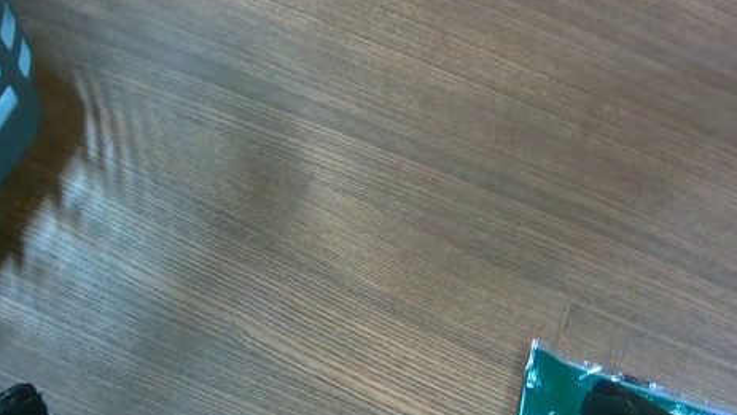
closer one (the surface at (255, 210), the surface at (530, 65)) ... the surface at (255, 210)
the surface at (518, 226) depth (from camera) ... 310 mm
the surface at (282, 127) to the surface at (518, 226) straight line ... 149 mm
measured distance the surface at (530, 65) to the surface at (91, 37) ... 273 mm
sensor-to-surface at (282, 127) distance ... 301 mm
